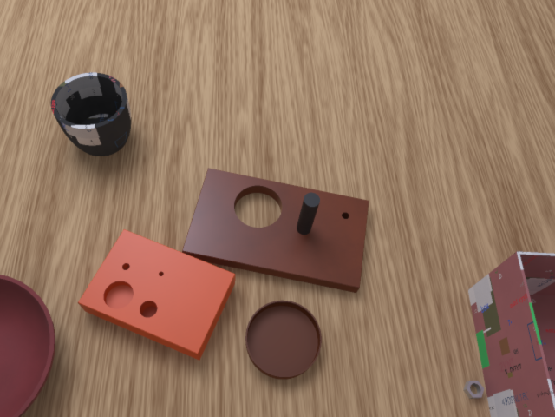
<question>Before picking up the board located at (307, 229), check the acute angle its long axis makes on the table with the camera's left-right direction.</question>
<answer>around 11 degrees</answer>
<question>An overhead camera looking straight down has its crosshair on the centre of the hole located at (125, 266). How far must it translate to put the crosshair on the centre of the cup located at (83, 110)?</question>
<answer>around 15.7 cm</answer>
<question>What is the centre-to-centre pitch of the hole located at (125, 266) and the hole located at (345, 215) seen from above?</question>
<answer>around 20.0 cm</answer>
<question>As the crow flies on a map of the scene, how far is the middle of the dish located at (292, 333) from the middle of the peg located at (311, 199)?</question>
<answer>around 10.1 cm</answer>
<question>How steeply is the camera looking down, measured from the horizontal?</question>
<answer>around 61 degrees</answer>
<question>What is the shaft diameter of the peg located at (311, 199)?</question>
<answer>around 1.3 cm</answer>
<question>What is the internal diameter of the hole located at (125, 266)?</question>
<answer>around 0.6 cm</answer>
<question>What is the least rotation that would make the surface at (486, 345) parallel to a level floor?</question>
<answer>around 90 degrees</answer>
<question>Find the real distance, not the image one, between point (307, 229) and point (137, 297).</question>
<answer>around 15.4 cm</answer>
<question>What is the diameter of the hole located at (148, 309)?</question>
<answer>around 1.4 cm</answer>
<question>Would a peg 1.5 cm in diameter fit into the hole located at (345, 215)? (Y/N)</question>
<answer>N</answer>
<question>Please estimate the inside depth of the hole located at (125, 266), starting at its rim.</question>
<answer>around 0.7 cm</answer>
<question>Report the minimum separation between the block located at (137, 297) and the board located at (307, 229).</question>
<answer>around 0.4 cm</answer>
